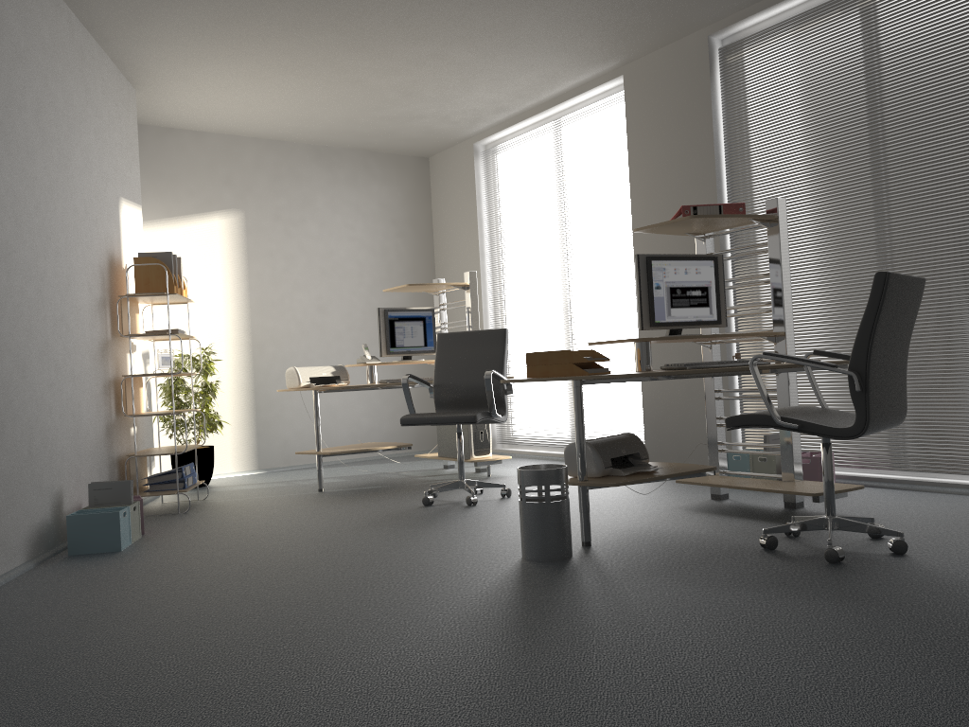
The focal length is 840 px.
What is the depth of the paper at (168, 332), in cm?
561.9
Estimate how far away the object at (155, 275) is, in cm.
546.2
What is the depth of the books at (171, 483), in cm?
550.0
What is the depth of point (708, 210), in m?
4.285
